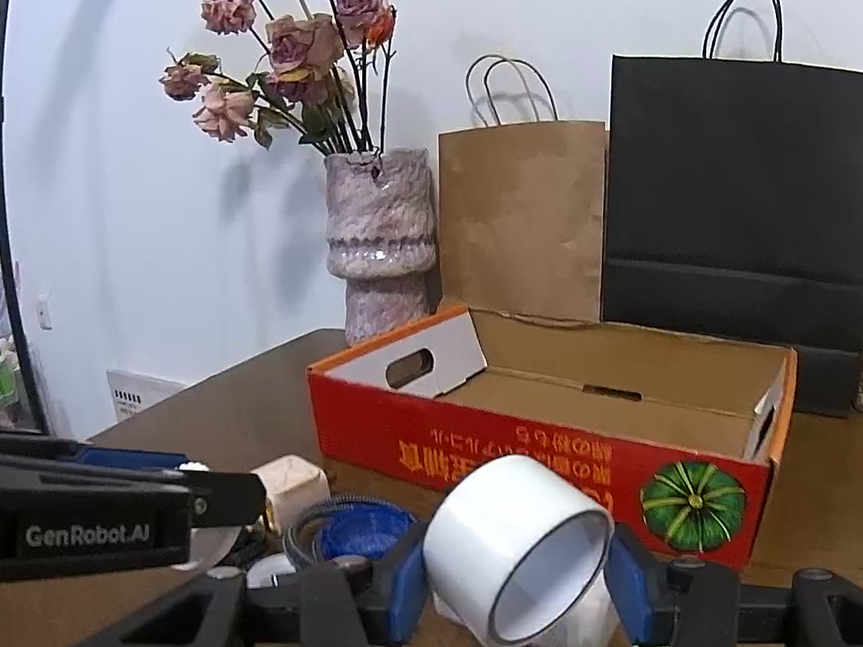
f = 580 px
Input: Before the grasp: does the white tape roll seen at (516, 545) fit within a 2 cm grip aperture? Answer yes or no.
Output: No.
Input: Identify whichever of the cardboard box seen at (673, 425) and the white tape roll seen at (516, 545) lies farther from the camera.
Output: The cardboard box.
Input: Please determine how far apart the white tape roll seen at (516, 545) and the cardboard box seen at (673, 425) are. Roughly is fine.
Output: 40 cm.
